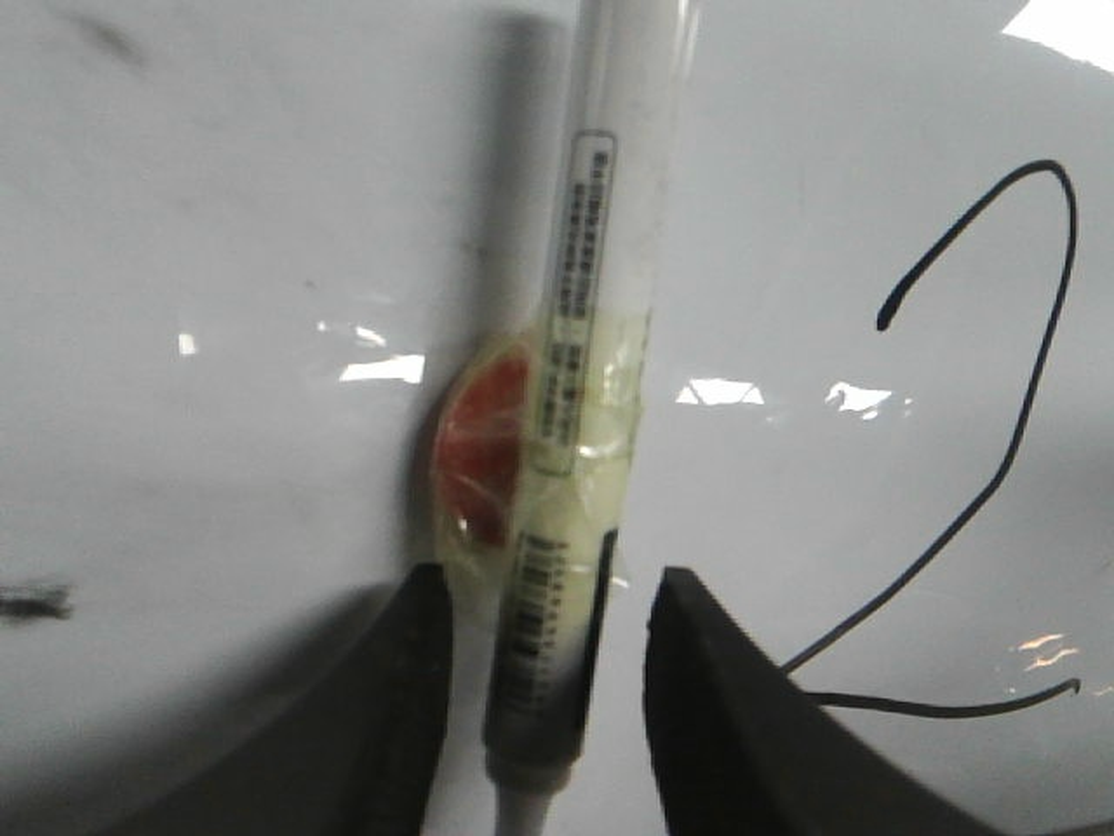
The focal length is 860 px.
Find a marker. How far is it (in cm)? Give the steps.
Location: (632, 42)
Edges: (528, 407), (636, 422)
Size in the image = √((636 - 528)² + (422 - 407)²) = 109 px
Real size ≈ 1.4 cm
Distance = focal length × real size / size in the image = 860 × 1.4 / 109 = 11.0 cm
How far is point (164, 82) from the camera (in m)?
0.10
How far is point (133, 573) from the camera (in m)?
0.10
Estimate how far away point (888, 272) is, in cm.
15.4
